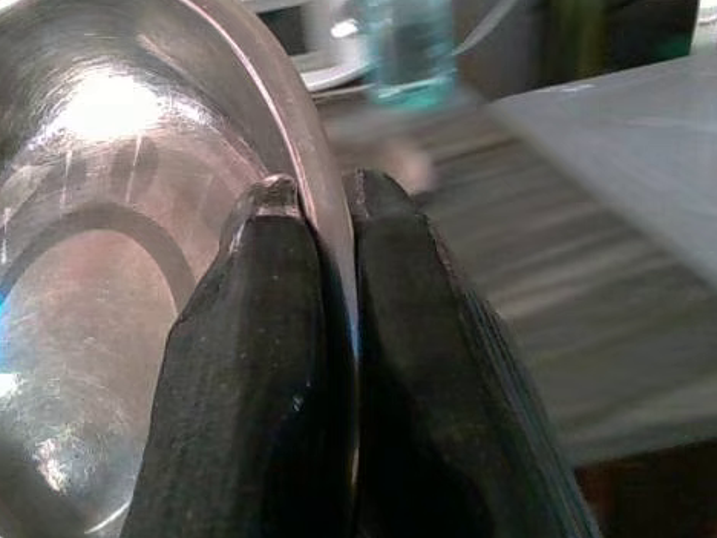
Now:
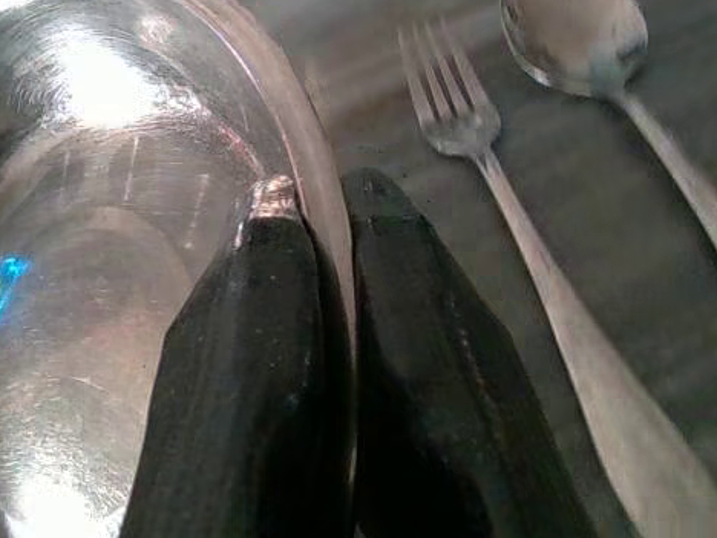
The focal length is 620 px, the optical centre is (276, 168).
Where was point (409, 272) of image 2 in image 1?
on the gripper
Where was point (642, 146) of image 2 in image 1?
hidden
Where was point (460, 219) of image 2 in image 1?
hidden
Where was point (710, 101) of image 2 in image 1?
[444, 218]
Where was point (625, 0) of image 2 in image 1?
[420, 169]
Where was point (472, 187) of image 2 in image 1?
hidden
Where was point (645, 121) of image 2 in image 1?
hidden
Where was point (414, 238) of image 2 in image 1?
on the gripper
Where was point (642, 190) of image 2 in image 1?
hidden
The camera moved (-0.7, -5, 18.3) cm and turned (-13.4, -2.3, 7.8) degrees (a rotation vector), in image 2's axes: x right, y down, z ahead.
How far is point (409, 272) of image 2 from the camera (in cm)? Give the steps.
Same point in image 1: it moves with the camera, so can't triangulate
Estimated depth: about 6.7 cm
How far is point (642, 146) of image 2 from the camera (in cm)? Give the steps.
Same point in image 1: hidden, so can't triangulate
Estimated depth: about 15.8 cm
